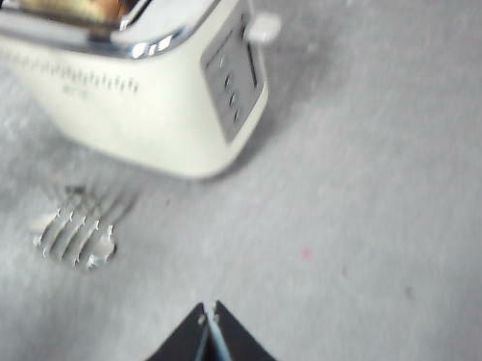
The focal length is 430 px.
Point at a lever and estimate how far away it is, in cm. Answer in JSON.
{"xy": [265, 27], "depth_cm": 35.7}
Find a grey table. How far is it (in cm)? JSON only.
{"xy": [374, 241], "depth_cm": 39.1}
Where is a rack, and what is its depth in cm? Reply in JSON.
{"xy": [77, 235], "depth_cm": 47.5}
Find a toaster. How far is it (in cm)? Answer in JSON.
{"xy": [139, 83], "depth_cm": 33.9}
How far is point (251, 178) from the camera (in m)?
0.455
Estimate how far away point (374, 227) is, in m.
0.397
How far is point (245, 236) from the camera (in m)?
0.425
